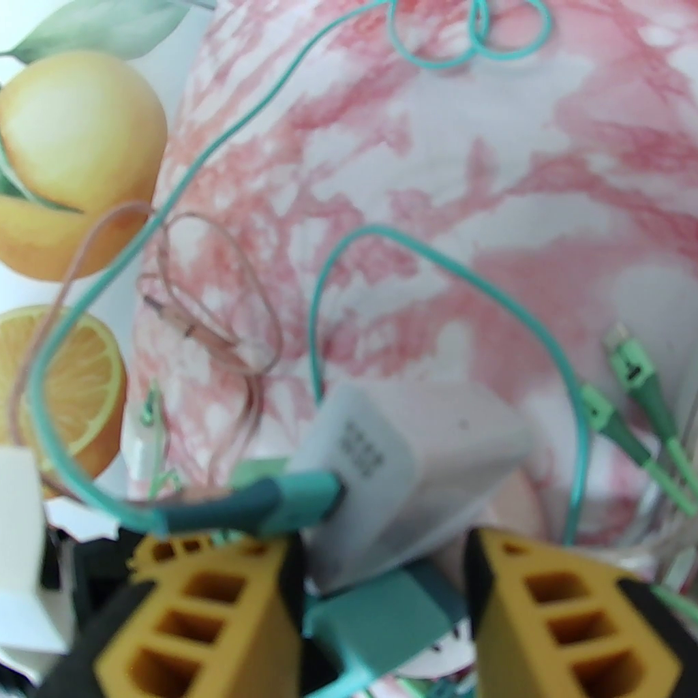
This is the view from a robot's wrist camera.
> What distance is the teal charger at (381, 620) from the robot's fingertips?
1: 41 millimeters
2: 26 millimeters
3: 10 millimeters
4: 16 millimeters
2
